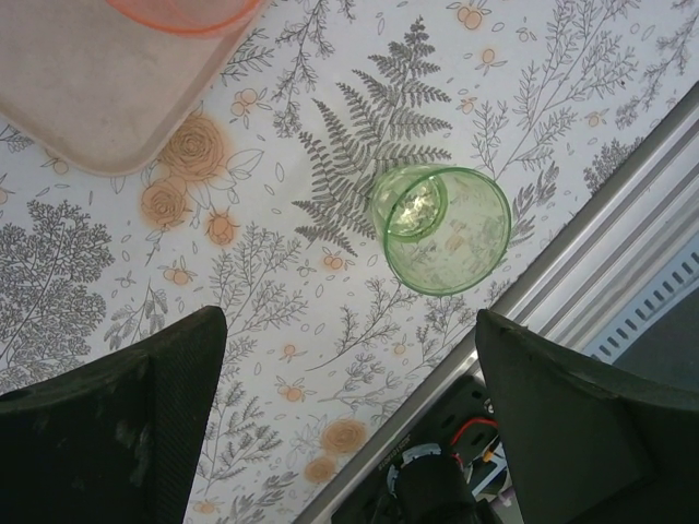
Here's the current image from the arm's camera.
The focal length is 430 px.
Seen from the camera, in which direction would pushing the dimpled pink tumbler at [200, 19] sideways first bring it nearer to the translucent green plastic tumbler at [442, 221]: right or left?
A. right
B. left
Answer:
A.
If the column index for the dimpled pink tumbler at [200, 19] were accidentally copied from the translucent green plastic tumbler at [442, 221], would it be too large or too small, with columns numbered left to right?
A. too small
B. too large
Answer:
B.
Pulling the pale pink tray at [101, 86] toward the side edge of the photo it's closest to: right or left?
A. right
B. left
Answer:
B.
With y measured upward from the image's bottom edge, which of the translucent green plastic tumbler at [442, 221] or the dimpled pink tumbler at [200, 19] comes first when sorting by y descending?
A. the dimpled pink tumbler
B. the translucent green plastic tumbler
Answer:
A.
